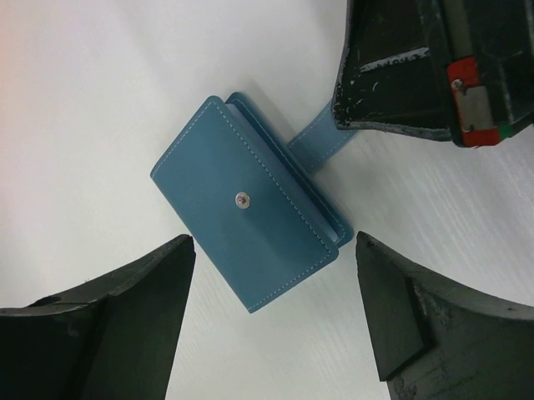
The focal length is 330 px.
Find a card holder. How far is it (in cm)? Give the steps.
Position in the image: (251, 206)
Opposite edges: (187, 125), (306, 277)
Size in the image = sqrt((306 - 187)^2 + (277 - 125)^2) = 193 px
Real size ≈ 10.5 cm
Depth = focal length * real size / size in the image = 330 * 10.5 / 193 = 18.0 cm
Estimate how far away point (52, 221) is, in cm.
27.6
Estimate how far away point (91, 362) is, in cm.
6.7
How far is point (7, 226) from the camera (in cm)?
30.5
